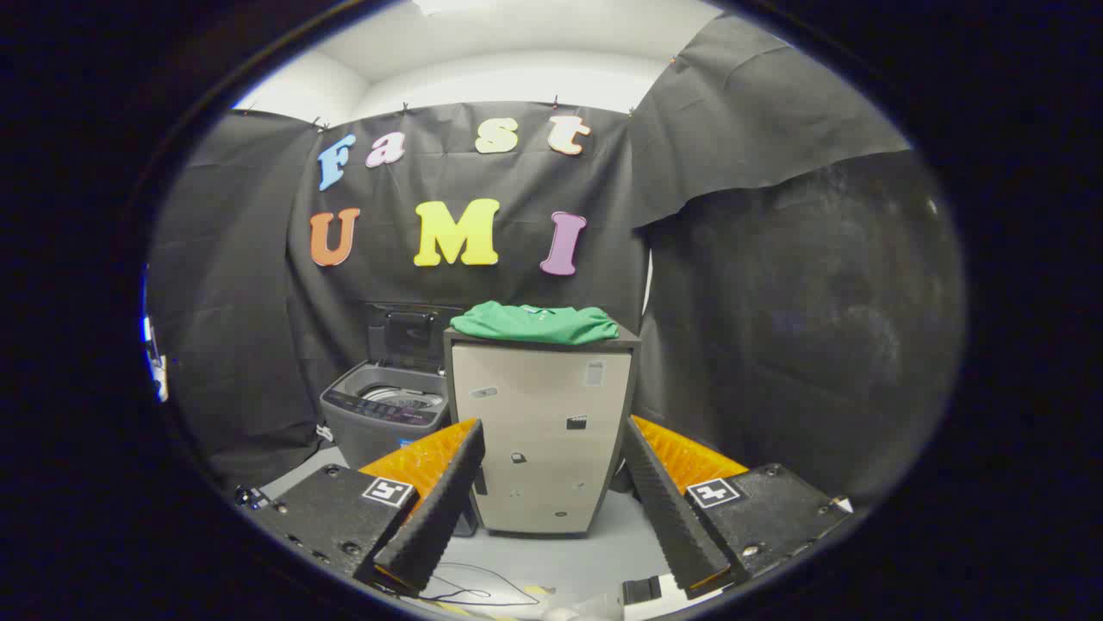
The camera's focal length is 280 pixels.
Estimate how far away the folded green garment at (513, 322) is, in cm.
57.6
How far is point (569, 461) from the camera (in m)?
0.579
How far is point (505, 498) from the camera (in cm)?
59.7
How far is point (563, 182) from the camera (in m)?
1.051
